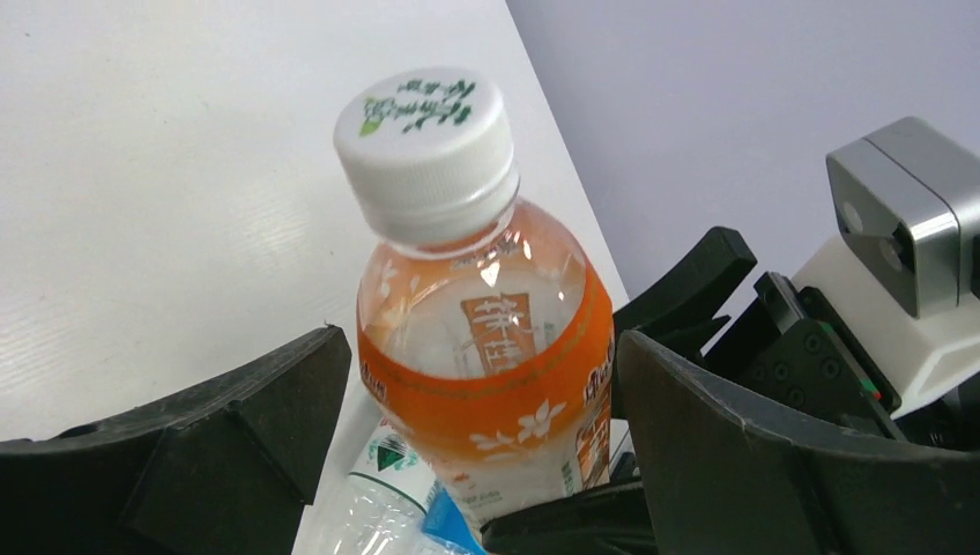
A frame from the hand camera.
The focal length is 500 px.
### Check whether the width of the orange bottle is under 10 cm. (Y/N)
Y

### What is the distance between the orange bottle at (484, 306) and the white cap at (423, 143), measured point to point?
3.7 cm

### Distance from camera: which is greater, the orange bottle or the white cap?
the orange bottle

